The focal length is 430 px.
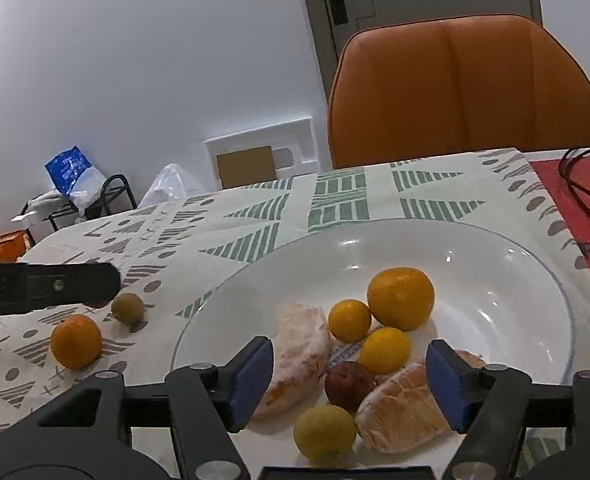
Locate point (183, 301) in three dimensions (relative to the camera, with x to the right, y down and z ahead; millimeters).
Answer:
(-90, 49, 340)

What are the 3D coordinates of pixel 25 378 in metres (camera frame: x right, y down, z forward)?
(-0.233, 0.114, 0.306)

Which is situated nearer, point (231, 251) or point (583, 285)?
point (583, 285)

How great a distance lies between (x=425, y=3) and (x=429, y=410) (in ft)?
5.267

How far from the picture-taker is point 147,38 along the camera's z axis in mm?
1633

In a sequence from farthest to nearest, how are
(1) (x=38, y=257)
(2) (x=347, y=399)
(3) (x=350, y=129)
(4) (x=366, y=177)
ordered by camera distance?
(3) (x=350, y=129) → (1) (x=38, y=257) → (4) (x=366, y=177) → (2) (x=347, y=399)

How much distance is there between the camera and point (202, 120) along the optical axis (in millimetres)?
1780

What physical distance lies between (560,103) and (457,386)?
0.711 metres

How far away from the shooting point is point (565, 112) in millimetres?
609

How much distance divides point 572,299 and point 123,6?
193.5 cm

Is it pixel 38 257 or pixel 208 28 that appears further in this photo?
pixel 208 28

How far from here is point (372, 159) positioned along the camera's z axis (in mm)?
674

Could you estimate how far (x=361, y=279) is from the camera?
288 mm

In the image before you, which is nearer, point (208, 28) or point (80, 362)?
point (80, 362)

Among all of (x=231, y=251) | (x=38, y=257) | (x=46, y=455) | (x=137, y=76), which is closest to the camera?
(x=46, y=455)

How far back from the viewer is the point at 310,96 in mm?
1658

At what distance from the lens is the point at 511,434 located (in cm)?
6.2

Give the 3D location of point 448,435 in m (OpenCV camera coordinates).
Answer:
(0.067, 0.089, 0.174)

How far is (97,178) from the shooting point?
1.909 m

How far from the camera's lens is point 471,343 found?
0.218 metres

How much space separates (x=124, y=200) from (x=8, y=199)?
0.885 metres

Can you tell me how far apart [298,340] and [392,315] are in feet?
0.176

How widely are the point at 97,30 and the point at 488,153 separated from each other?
1822 mm
